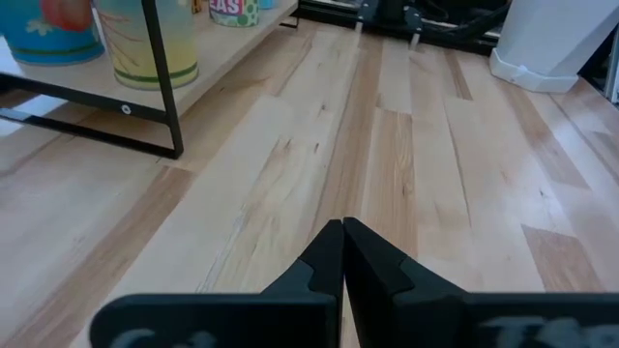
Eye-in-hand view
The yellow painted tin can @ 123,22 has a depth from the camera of 21.9 centimeters.
